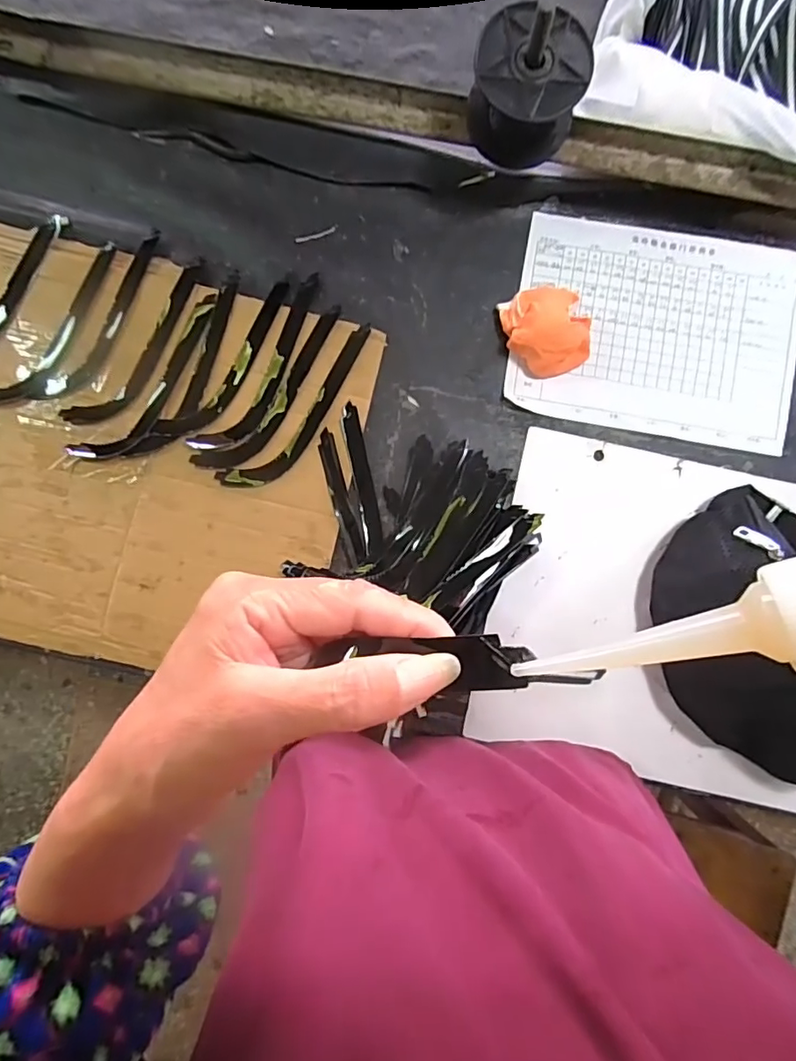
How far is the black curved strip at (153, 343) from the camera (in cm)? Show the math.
Edges: (204, 264), (67, 422)
Physical size ≈ 21.4 cm
Apparent size = √((204 − 67)² + (422 − 264)²) = 209 px
Focal length ≈ 540 px
Distance = focal length × physical size ÷ apparent size = 540 × 21.4 ÷ 209 = 55.3 cm
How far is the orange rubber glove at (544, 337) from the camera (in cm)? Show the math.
Edges: (499, 323), (591, 323)
Physical size ≈ 9.0 cm
Apparent size = 591 − 499 = 92 px
Distance = focal length × physical size ÷ apparent size = 540 × 9.0 ÷ 92 = 52.8 cm
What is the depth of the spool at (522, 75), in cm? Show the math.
Edges: (527, 1), (527, 169)
Physical size ≈ 14.3 cm
Apparent size = 169 − 1 = 168 px
Distance = focal length × physical size ÷ apparent size = 540 × 14.3 ÷ 168 = 46.0 cm
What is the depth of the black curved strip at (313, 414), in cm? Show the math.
Edges: (371, 330), (223, 486)
Physical size ≈ 21.6 cm
Apparent size = √((371 − 223)² + (486 − 330)²) = 215 px
Distance = focal length × physical size ÷ apparent size = 540 × 21.6 ÷ 215 = 54.3 cm
